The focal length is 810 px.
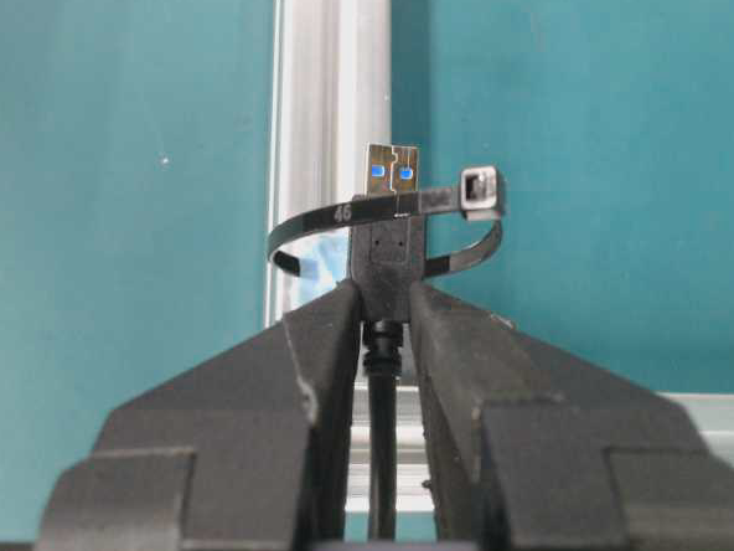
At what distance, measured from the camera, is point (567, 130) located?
0.266 m

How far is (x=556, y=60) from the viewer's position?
10.72 inches

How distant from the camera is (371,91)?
0.732 ft

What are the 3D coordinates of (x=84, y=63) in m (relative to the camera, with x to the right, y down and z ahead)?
(-0.082, -0.062, 0.236)

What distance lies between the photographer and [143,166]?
0.760 ft

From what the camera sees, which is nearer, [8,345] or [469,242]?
[8,345]

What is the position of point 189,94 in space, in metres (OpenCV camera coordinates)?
(-0.053, -0.054, 0.240)

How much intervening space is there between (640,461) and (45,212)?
191mm

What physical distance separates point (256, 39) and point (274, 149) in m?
0.040

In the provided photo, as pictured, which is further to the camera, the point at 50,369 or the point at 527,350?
the point at 50,369

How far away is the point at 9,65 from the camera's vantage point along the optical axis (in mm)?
231

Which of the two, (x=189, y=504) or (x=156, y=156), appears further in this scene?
(x=156, y=156)

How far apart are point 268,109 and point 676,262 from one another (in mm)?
140

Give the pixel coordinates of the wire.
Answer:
(387,264)

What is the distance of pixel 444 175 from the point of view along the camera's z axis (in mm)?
252

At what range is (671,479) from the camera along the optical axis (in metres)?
0.069

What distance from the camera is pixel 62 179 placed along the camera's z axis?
0.226m

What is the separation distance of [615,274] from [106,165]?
6.25 inches
